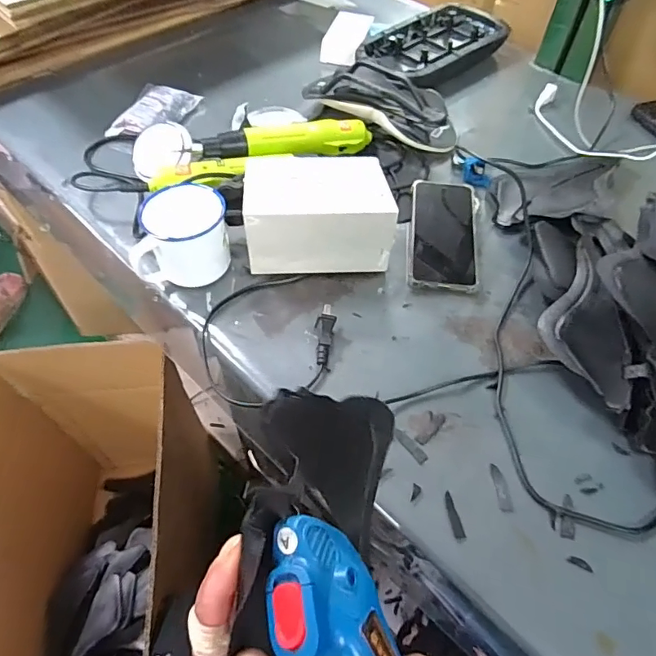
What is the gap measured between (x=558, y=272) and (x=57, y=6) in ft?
2.329

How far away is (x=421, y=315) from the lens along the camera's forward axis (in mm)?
542

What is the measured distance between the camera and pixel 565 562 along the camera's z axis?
402 mm

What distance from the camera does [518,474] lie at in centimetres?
43.5

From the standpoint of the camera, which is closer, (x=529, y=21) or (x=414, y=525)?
(x=414, y=525)

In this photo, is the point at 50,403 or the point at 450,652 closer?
the point at 450,652

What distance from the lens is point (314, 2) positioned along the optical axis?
39.40 inches

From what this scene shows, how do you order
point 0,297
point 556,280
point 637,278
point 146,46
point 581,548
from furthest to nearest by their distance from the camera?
1. point 0,297
2. point 146,46
3. point 556,280
4. point 637,278
5. point 581,548

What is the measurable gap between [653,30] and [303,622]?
38.69 inches

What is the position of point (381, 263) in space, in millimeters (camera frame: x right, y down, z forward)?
(61, -73, 561)

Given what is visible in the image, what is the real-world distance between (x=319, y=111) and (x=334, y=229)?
34.5 cm

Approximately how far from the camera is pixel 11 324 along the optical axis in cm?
148.6

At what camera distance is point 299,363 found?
497mm

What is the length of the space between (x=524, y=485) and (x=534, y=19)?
0.847 m

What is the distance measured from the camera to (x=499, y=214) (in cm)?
62.5

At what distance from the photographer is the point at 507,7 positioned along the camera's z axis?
0.910m

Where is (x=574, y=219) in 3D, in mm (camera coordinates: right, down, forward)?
(288, -127, 573)

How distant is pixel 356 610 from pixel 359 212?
0.387 m

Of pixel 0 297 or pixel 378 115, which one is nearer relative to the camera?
pixel 378 115

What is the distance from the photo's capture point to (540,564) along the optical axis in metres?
0.397

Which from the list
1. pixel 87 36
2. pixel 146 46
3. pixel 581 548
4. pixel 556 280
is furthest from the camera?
pixel 146 46

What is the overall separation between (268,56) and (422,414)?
0.715 metres

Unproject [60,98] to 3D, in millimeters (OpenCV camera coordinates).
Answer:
(-438, -377, 802)
